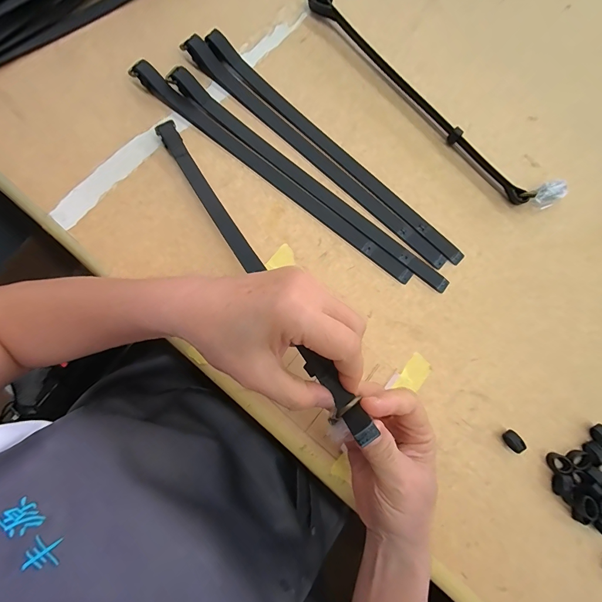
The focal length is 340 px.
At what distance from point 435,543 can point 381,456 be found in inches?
6.48

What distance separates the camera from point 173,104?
383 mm

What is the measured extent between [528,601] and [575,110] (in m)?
0.529

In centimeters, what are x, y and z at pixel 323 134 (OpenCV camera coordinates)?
(2.5, -18.7, 38.8)

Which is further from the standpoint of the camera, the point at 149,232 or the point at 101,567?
the point at 149,232

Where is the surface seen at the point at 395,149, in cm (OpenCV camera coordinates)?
(10.7, -17.1, 39.1)

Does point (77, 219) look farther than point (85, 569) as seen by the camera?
Yes

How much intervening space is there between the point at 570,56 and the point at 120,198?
22.10 inches

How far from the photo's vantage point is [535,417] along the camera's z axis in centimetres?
34.8

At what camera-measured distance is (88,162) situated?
0.366 metres

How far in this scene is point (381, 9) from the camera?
428 mm

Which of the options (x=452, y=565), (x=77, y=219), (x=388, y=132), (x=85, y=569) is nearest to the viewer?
(x=85, y=569)

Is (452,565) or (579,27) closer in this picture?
(452,565)

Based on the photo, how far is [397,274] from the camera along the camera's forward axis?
36.3cm

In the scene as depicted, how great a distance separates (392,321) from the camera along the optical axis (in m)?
0.357

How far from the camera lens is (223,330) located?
21.4 centimetres

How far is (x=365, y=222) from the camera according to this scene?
1.227ft

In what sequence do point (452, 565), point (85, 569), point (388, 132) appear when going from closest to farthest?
point (85, 569) < point (452, 565) < point (388, 132)

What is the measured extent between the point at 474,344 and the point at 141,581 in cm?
33.7

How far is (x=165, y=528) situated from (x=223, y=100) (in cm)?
41.1

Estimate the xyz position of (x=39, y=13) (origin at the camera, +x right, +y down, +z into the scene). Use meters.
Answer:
(-0.290, -0.319, 0.382)

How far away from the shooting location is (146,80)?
1.235ft

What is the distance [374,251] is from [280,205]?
112 millimetres
